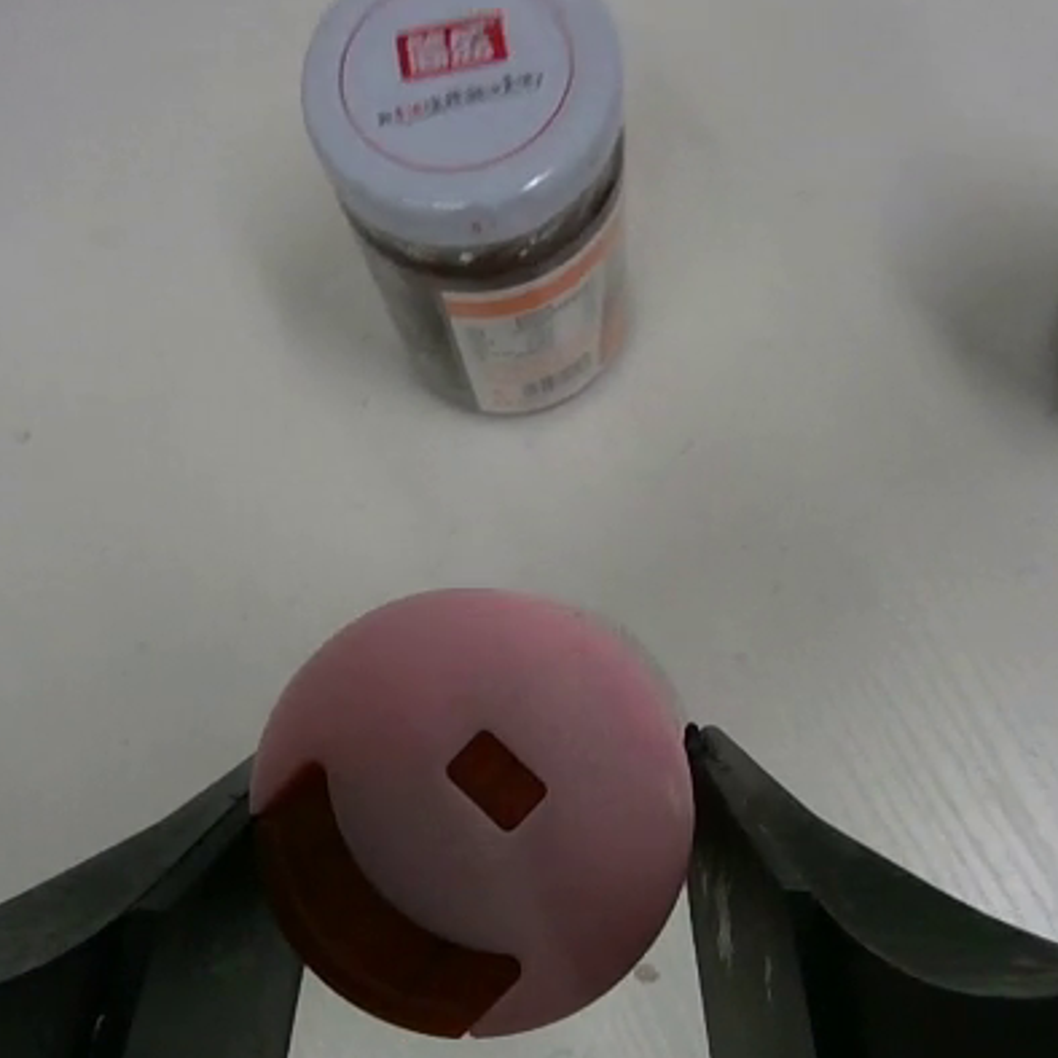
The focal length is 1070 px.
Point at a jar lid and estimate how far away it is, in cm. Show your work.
Pixel: (463, 84)
Opposite edges: (304, 107), (621, 107)
Span in the image = 621 − 304 = 317 px
Real span ≈ 6.0 cm
Distance from the camera = focal length × real span / span in the image = 1070 × 6.0 / 317 = 20.3 cm
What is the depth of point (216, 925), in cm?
10.0
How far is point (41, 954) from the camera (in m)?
0.074
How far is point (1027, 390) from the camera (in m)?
0.272
